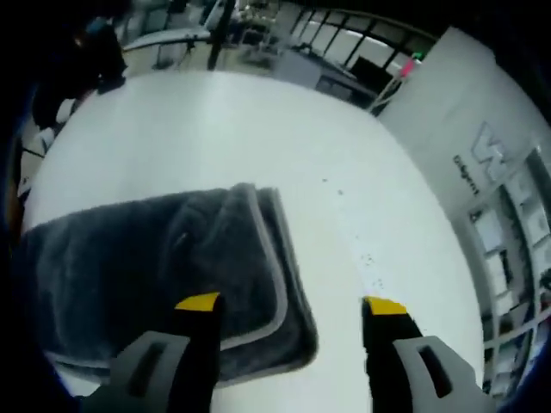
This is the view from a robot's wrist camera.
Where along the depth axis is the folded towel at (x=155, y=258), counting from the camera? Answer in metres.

approximately 0.119 metres

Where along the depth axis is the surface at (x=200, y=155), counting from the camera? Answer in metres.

approximately 0.221 metres

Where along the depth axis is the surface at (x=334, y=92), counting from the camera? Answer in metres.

approximately 1.764 metres

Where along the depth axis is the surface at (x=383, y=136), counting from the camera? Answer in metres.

approximately 0.621 metres

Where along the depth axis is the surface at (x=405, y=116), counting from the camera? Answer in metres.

approximately 1.747 metres

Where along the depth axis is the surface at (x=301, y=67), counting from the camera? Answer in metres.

approximately 1.657 metres

